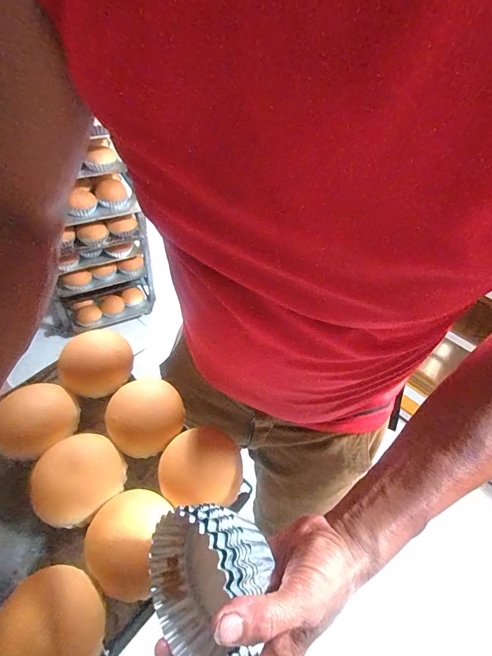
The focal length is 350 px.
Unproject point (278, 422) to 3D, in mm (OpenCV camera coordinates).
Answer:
(41, 124, 458)

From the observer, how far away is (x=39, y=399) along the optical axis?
1.362 feet

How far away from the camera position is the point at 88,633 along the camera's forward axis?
0.288 metres

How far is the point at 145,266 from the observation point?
1361 mm

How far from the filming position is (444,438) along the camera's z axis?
10.70 inches

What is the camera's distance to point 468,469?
0.262 metres

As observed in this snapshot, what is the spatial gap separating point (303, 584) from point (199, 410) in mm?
342

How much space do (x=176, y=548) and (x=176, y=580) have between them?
0.075 feet

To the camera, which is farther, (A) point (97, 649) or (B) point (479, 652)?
(B) point (479, 652)

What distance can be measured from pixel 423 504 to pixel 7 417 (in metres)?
0.422

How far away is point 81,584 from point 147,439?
145 mm

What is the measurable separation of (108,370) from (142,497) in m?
0.181

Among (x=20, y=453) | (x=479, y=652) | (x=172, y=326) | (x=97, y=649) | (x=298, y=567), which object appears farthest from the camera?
(x=172, y=326)

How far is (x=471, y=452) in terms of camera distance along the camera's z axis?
10.34 inches

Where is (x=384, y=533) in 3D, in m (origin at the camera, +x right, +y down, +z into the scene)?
(0.099, 0.147, 0.250)

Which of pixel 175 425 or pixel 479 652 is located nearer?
pixel 175 425

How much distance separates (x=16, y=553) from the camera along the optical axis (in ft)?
1.152

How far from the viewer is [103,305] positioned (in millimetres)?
1409

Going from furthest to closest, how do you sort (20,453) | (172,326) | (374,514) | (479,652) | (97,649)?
(172,326)
(479,652)
(20,453)
(97,649)
(374,514)

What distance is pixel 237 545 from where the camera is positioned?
0.227 metres

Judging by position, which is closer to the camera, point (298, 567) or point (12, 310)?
point (298, 567)

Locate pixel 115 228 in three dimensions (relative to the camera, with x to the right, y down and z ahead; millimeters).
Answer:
(-423, -319, 1137)

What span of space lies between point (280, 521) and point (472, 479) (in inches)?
15.46
